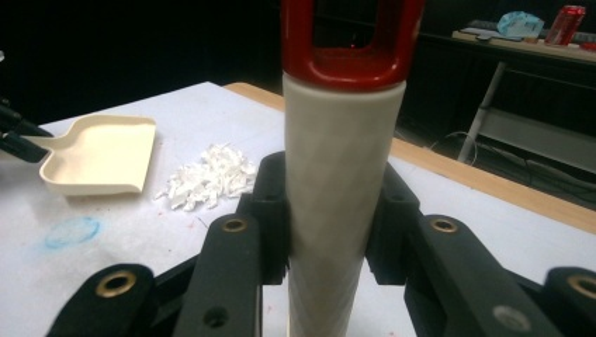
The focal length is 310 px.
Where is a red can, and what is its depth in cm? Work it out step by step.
Position in the image: (564, 37)
Edges: (556, 20), (575, 31)
Apparent size = sqrt((575 - 556)^2 + (31 - 20)^2) = 22 px
Physical size: about 6.6 cm
Depth = focal length * physical size / apparent size = 310 * 6.6 / 22 = 93.0 cm
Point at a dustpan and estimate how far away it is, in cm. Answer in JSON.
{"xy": [96, 164], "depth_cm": 38.6}
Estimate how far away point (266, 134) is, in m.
0.522
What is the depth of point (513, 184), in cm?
46.4
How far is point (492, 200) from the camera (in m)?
0.401
